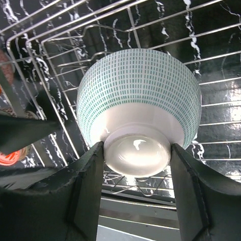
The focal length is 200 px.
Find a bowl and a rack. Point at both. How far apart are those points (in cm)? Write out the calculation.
Bowl: at (139, 94), depth ≈ 13.1 cm
Rack: at (240, 47), depth ≈ 24.8 cm
Gap in the image plane ≈ 14.7 cm
Depth gap = 24.8 - 13.1 = 11.7 cm
Straight-line distance = √(gap in the image plane² + depth gap²) = √(14.7² + 11.7²) = 18.8 cm
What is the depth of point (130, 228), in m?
0.52
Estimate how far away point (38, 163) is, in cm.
55.7
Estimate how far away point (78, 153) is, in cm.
13.3
